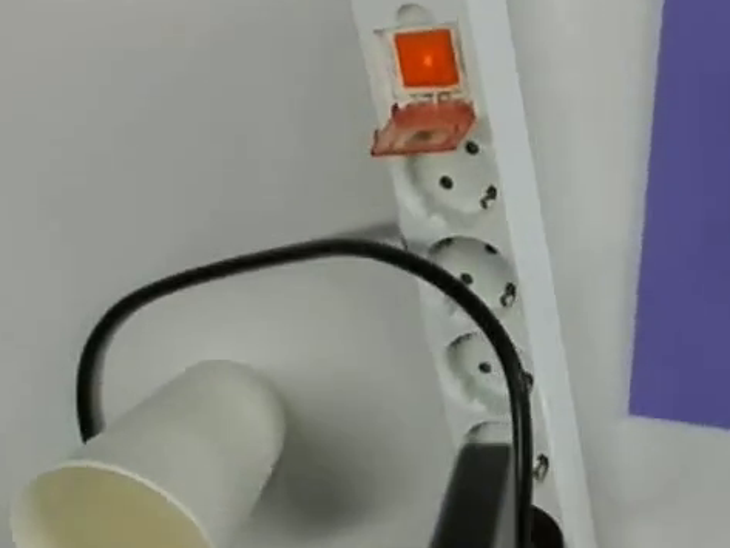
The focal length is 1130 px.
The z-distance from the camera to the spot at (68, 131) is 54.0 centimeters.
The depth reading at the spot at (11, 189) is 56.5 centimeters.
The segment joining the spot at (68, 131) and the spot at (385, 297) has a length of 15.3 centimeters.
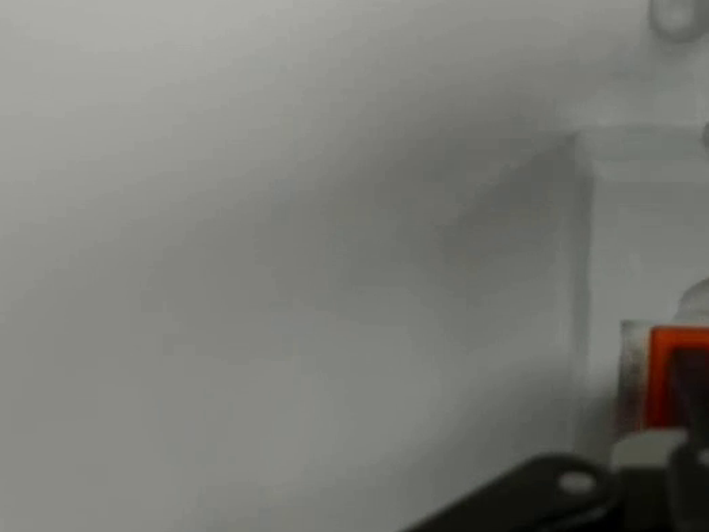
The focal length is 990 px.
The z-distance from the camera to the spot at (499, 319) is 20.8 centimeters.
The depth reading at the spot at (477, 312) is 20.8 centimeters.
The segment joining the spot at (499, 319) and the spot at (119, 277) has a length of 8.1 centimeters.
